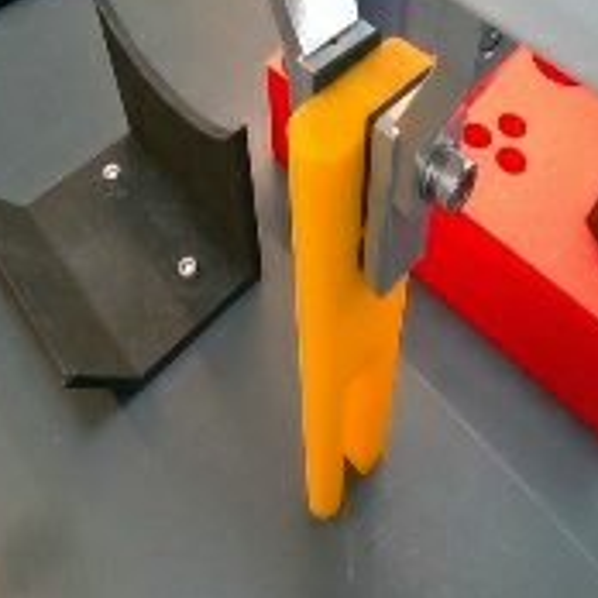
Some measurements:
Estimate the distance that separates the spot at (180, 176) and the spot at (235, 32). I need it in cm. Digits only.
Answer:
13.6
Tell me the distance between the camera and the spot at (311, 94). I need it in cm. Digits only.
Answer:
12.3
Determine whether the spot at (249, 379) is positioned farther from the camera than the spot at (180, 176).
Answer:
nope
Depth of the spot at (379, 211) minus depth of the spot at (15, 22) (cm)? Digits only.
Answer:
-29.6
